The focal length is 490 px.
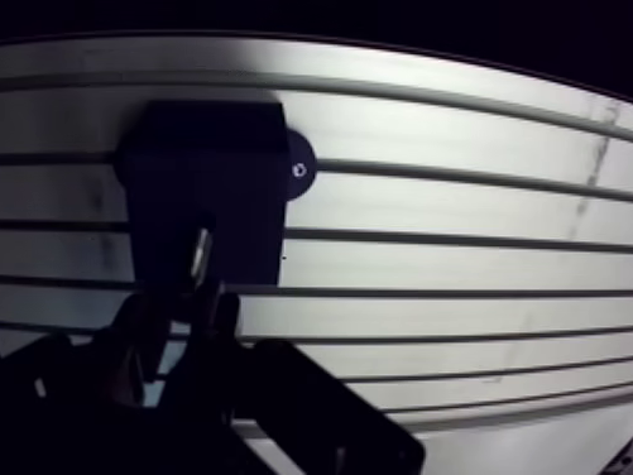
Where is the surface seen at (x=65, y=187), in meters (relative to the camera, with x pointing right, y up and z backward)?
(-0.157, 0.032, -0.274)

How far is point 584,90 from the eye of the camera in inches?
10.91

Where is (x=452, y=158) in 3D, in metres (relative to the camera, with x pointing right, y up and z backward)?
(0.087, 0.050, -0.296)

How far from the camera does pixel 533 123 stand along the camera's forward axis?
0.29 m

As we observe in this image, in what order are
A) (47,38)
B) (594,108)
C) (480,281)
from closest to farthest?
(47,38), (594,108), (480,281)

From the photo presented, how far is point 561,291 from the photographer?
0.38m

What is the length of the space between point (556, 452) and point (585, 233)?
0.37 meters

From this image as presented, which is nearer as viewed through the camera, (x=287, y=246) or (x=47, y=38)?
(x=47, y=38)

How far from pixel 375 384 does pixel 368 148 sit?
0.743 ft

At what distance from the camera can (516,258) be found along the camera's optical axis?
1.154ft

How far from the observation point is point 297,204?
0.30 meters

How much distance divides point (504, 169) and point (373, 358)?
18.8 centimetres

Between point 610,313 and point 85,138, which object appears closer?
point 85,138

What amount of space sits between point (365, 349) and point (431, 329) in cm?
5.6

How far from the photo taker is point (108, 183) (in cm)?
27.8

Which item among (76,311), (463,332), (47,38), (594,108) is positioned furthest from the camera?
(463,332)

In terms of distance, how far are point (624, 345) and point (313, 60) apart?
0.45 m

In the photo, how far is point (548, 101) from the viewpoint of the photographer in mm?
280

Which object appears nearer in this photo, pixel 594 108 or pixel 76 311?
pixel 594 108

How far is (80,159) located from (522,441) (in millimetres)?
544

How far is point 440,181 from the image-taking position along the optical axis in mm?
306

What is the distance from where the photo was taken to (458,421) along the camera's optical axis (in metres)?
0.47

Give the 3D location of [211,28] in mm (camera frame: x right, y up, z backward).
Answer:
(-55, 113, -240)
